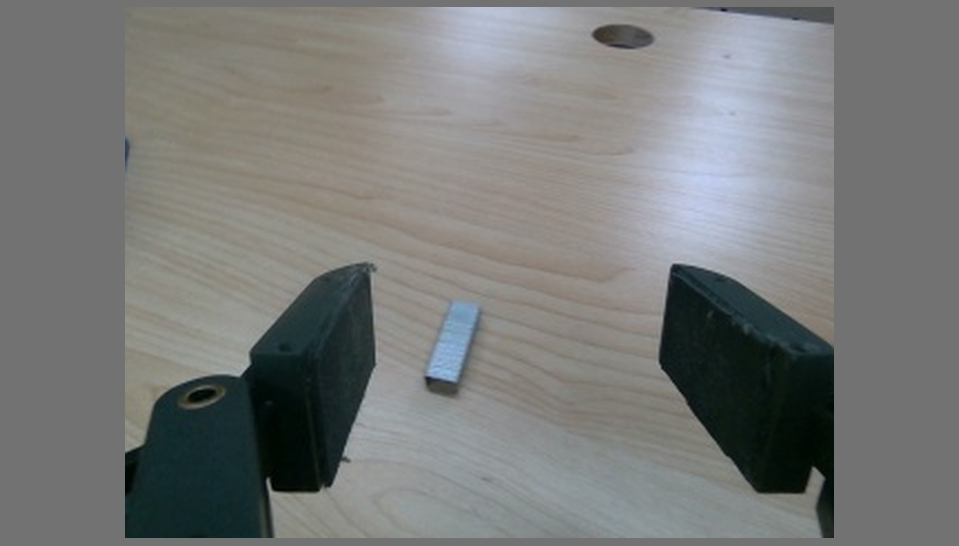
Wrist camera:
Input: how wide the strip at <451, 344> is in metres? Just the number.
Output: 0.014
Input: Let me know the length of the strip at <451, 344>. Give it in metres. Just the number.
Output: 0.038
